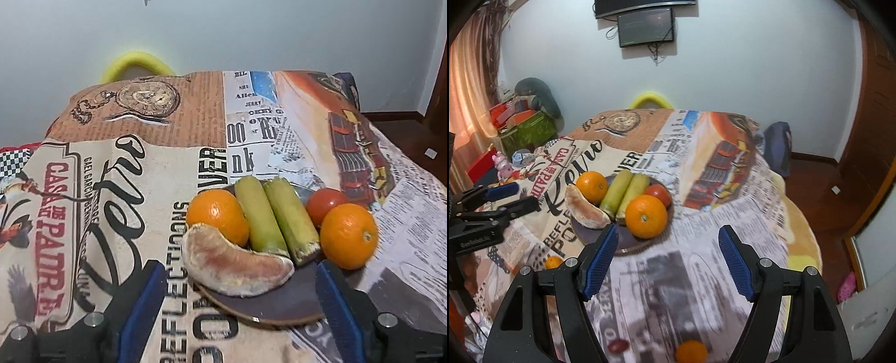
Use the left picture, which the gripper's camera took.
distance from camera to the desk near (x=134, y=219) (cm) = 32
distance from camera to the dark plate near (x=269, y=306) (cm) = 23
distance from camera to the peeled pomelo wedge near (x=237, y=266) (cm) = 23
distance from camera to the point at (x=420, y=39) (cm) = 141
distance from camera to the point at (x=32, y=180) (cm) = 33
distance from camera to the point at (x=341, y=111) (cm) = 52
